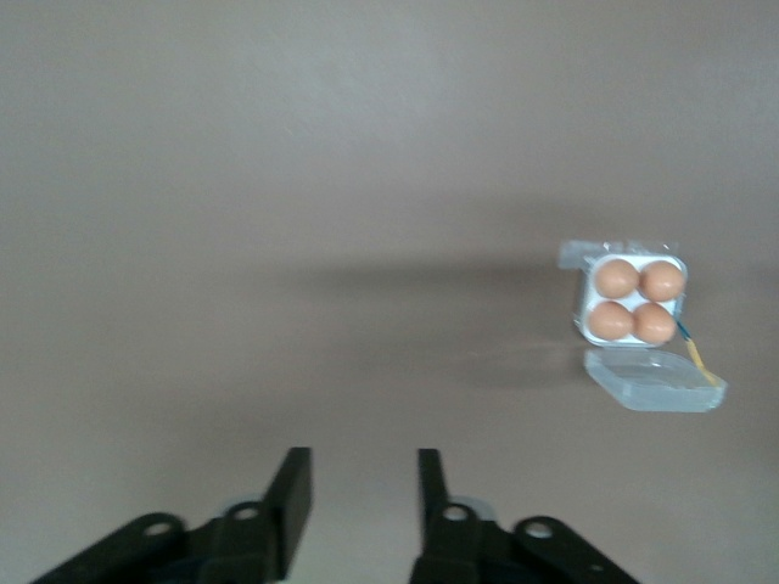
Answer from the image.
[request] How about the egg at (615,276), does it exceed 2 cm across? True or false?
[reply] True.
